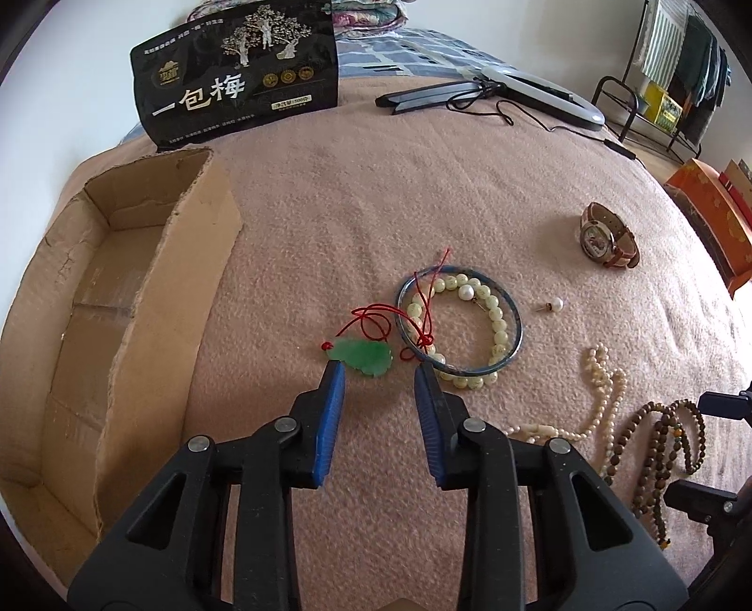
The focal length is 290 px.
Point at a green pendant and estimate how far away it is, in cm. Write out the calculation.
Position in the image: (369, 357)
Edge pixels: (327, 353), (391, 360)
Size in the image = √((391 − 327)² + (360 − 353)²) = 64 px
Physical size ≈ 3.1 cm
Depth = focal length × physical size ÷ size in the image = 290 × 3.1 ÷ 64 = 14.0 cm
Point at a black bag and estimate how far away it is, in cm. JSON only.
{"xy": [254, 64], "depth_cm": 21.4}
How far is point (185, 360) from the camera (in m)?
0.117
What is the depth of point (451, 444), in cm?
7.1
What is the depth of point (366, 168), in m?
0.216
